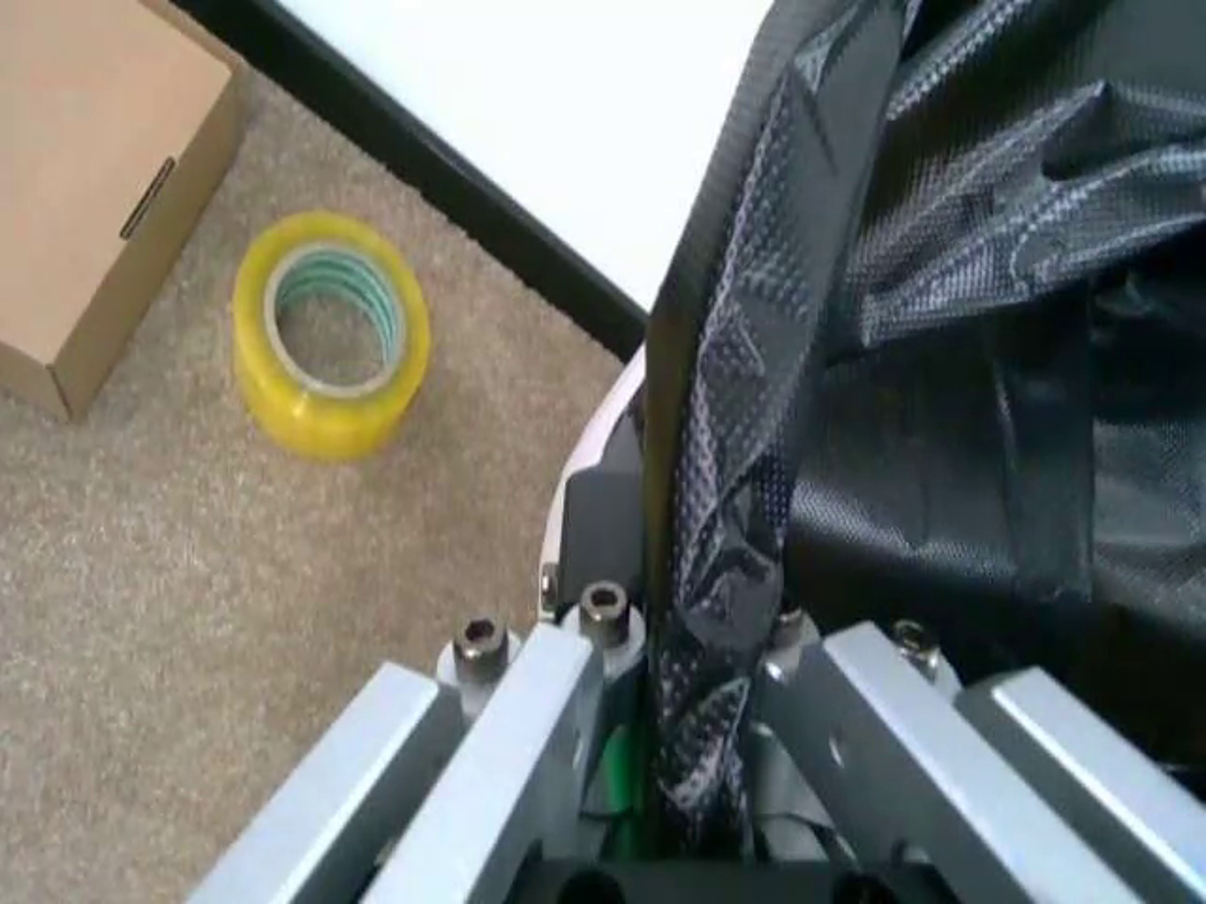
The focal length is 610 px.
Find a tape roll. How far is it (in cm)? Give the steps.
Position in the image: (325, 253)
Opposite edges: (234, 339), (427, 331)
Size in pixels = √((427 − 234)² + (339 − 331)²) = 193 px
Physical size ≈ 11.9 cm
Depth = focal length × physical size / size in pixels = 610 × 11.9 / 193 = 37.6 cm
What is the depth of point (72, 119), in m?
0.331
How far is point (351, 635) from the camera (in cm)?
39.0
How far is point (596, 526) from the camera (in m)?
0.113
